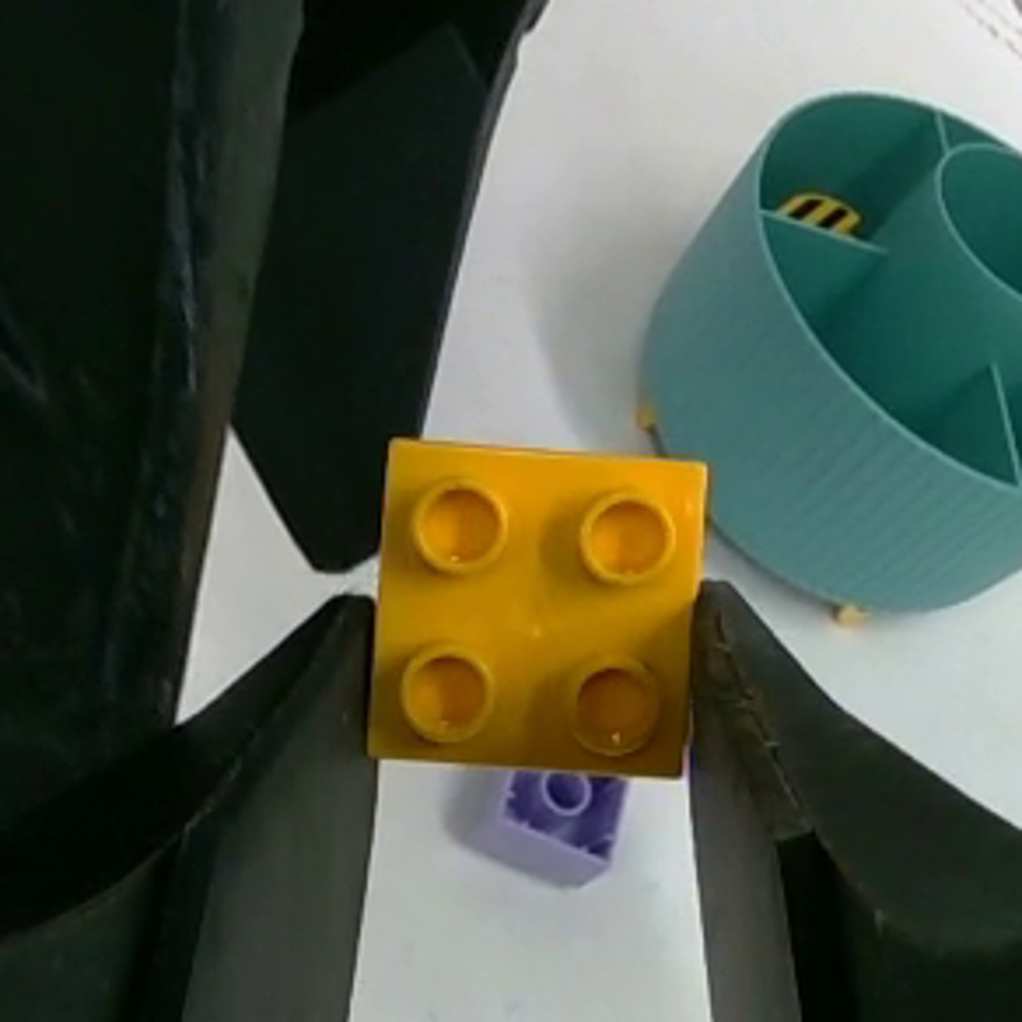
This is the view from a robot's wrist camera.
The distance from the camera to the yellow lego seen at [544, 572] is 13.4 centimeters.
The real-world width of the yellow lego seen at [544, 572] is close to 3.0 centimeters.
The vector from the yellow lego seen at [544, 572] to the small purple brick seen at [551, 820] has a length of 22.0 centimeters.
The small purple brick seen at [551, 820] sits 33.9 centimeters from the camera.
